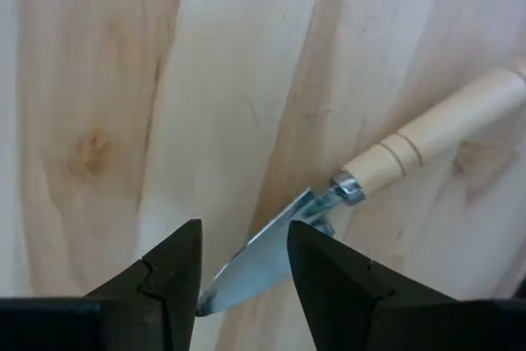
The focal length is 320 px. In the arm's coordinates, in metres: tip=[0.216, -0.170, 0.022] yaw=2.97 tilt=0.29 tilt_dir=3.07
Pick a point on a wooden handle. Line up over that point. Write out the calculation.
Wooden handle: at (434, 132)
Going straight down, the gripper lands at: (218, 197)
Gap right in the image ≈ 0.097 m
Gap up in the image ≈ 0.028 m
Image right, in the arm's axes = (cos(yaw), sin(yaw)) = (cos(2.97), sin(2.97)) = (-0.985, 0.171)
Image up, in the arm's axes = (-sin(yaw), cos(yaw)) = (-0.171, -0.985)
Move = gap right × image right + gap up × image up = 0.097 × (-0.985, 0.171) + 0.028 × (-0.171, -0.985) = (-0.100, -0.011) m
Target = tip + move = (0.216, -0.170) + (-0.100, -0.011) = (0.116, -0.181) m
Distance to move = √((-0.100)² + (-0.011)²) = 0.101 m
Lined up to begin with (within 0.02 m)? 0.101 ≥ 0.02, so no
